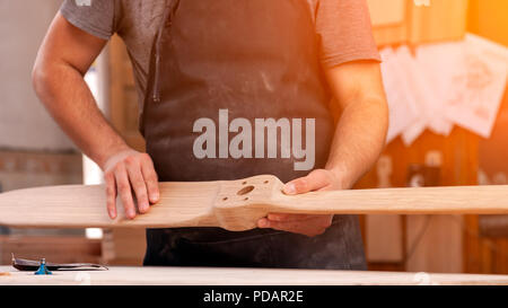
Question: From where this photo was taken, how far away is the hand tool on bench at <53, 265>?
Answer: 250 cm

Question: So how far away from us is point <425, 204> in this picture?
Answer: 234 cm

Question: I need the actual distance from the hand tool on bench at <53, 265> to point <45, 219>, not the on-screen one.
Answer: 22 cm

Question: What distance separates point <425, 204> from point <228, 105>?
Answer: 76 cm

Question: Tell me the distance between the camera and point <45, 219>.
Answer: 269 cm

